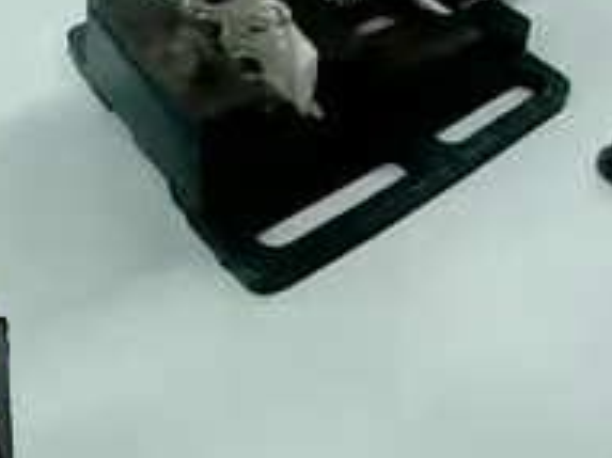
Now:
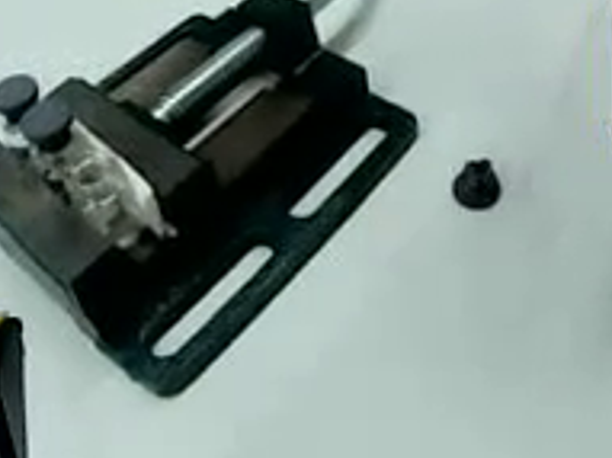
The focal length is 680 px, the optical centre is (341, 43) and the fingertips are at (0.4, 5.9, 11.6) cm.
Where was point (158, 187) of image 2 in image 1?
[322, 56]
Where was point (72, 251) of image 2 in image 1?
[207, 94]
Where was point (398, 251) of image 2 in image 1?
[534, 204]
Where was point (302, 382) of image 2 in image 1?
[420, 310]
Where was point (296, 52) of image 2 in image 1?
out of view
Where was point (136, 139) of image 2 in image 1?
[303, 8]
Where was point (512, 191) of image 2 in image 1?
out of view
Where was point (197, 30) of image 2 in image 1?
out of view
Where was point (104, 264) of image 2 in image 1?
[242, 115]
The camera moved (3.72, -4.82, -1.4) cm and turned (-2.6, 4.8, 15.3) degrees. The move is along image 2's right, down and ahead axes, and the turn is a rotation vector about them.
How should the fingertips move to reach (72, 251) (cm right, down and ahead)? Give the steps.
In image 1: (207, 94)
Lens distortion: too large to triangulate
Estimated depth ≈ 18.9 cm
Right of the camera ≈ -8.2 cm
Down from the camera ≈ 6.4 cm
Offset = (right, down, depth) - fingertips = (-8.2, 6.4, 18.9) - (0.4, 5.9, 11.6) = (-8.6, 0.5, 7.3) cm
Between the fingers? no
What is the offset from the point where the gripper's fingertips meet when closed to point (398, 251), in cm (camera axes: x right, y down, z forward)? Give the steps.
In image 1: (534, 204)
Lens distortion: small
Corrected for the turn = (534, 204) rotated by (2.6, -4.8, -15.3) degrees = (503, 122)
Disparity in y = 122 - 251 = -129 px
Pixels from centre = 122 - 43 = 79 px
Depth = (focal length · move down - pixels from centre · move ahead) / disparity = (680 · (-4.82) - 79 · (-1.4)) / (-129) = (-3277.6 - (-110.6)) / (-129) = -3167 / (-129) = 24.6 cm
Right of the camera ≈ 2.2 cm
Down from the camera ≈ 7.8 cm
Offset = (right, down, depth) - fingertips = (2.2, 7.8, 24.6) - (0.4, 5.9, 11.6) = (1.8, 1.9, 13.0) cm
Between the fingers? no
